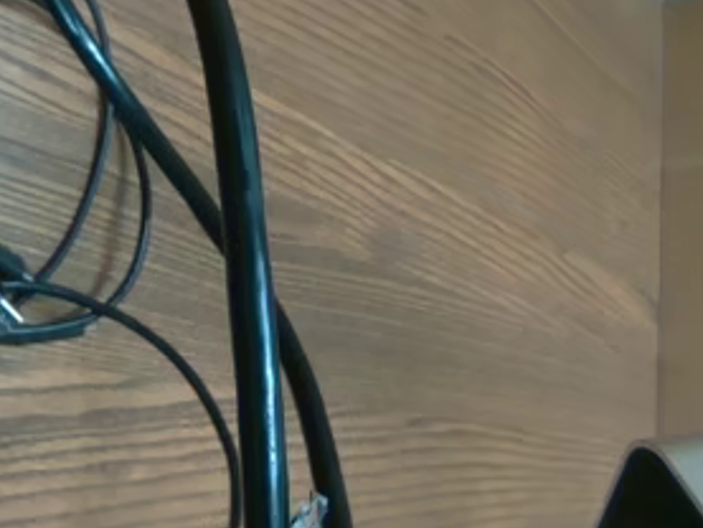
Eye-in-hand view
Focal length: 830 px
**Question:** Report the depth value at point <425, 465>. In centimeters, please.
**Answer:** 56.3 cm from the camera.

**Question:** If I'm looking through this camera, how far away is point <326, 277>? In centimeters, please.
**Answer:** Approximately 49.1 cm.

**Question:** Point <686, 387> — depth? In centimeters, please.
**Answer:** Looks like 91.8 cm.

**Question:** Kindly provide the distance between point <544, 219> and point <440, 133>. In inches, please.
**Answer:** Best guess: 6.8 in.

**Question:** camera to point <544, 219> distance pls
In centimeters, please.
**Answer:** I'd estimate 73.2 cm.

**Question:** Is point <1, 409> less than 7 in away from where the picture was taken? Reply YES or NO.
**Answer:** NO

